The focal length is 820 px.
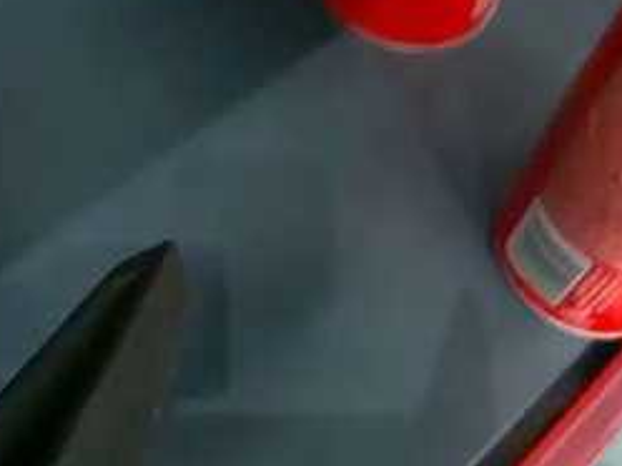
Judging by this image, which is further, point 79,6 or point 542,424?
point 79,6

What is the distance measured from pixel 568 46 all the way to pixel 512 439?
0.485 feet

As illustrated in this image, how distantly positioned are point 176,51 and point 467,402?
0.15 meters

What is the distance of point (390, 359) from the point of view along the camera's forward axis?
24.4 centimetres

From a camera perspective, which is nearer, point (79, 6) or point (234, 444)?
point (234, 444)

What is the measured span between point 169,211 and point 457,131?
9.8 centimetres

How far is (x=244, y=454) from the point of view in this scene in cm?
23.1

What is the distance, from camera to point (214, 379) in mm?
240

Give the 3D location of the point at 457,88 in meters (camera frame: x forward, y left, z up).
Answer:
(0.287, -0.051, 0.050)

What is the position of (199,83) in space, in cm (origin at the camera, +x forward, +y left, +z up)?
(28.2, 3.5, 4.8)

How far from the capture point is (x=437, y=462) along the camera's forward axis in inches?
9.08

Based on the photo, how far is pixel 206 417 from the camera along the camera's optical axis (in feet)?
0.77

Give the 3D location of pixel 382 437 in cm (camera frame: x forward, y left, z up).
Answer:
(23.4, -2.1, -5.9)

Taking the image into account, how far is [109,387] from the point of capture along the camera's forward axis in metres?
0.10

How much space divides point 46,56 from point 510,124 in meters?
0.15

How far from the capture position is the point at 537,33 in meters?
0.30

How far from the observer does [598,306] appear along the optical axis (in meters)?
0.23

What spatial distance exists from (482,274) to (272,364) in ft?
0.24

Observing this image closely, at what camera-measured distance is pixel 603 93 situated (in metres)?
0.18

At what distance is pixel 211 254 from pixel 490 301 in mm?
87
